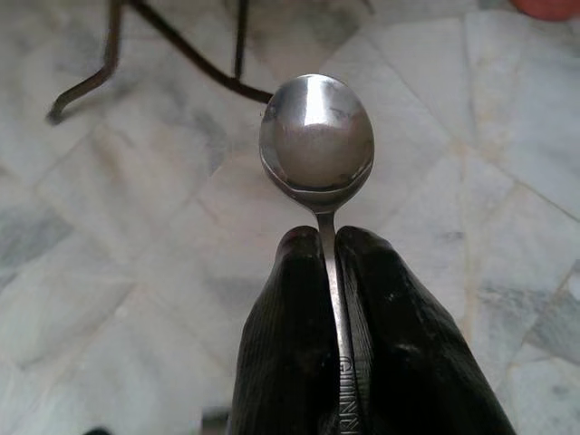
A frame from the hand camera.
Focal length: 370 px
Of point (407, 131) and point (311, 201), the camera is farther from point (407, 131).
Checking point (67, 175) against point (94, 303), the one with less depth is point (94, 303).
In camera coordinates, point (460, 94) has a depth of 820 millimeters.
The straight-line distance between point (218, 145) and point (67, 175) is 336 millimeters.
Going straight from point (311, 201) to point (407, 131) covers 752 millimeters.
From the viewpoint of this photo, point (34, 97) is 848 millimeters away.
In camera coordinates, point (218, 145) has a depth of 790 millimeters.
